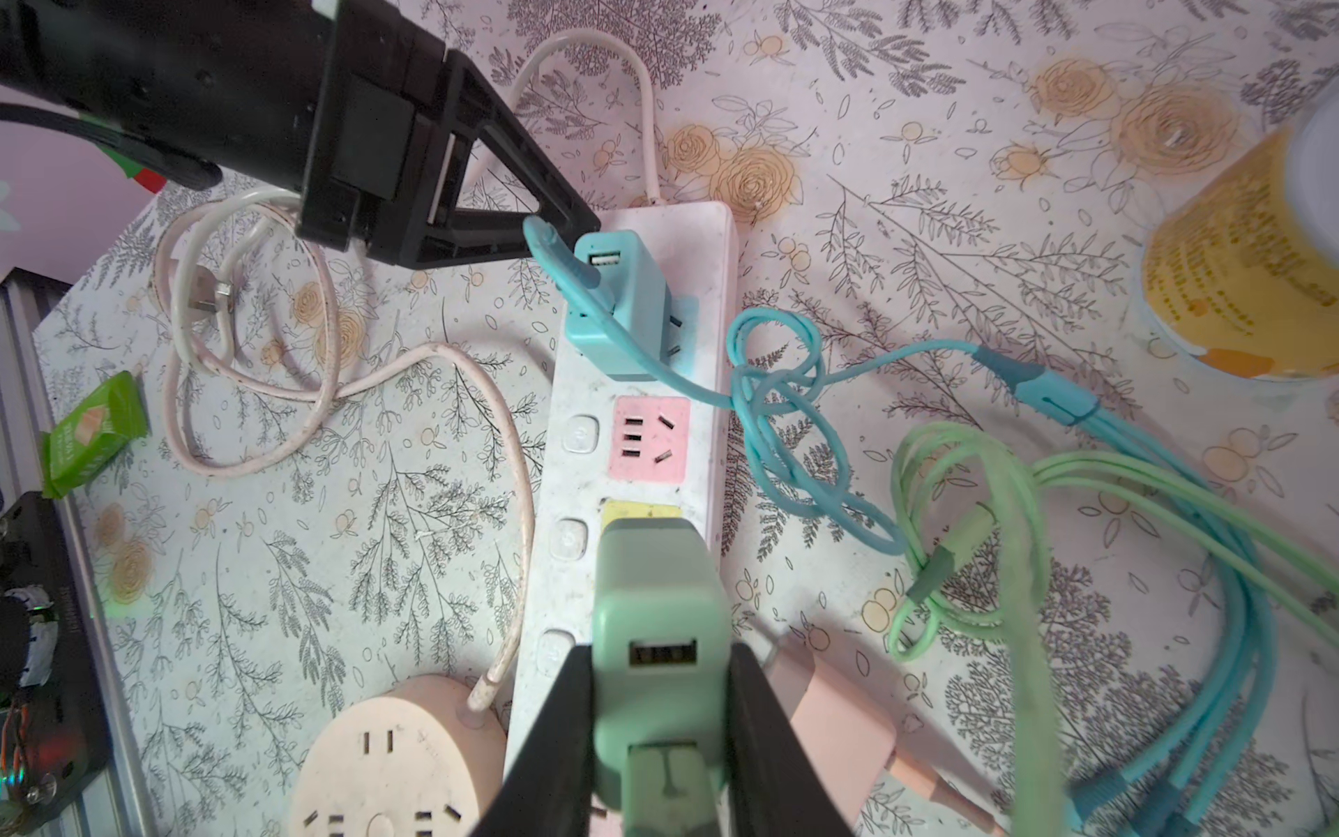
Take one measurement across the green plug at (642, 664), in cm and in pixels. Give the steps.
Real size ≈ 2.2 cm
Edges: (593, 664), (727, 664)
Size in pixels = 727 − 593 = 134 px
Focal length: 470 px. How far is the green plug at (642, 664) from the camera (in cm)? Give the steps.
Distance = focal length × real size / size in pixels = 470 × 2.2 / 134 = 7.7 cm
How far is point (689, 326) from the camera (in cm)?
20.2
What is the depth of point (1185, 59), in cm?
19.8
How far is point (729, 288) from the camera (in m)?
0.205
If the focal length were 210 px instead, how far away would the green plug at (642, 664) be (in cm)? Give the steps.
Distance = focal length × real size / size in pixels = 210 × 2.2 / 134 = 3.4 cm
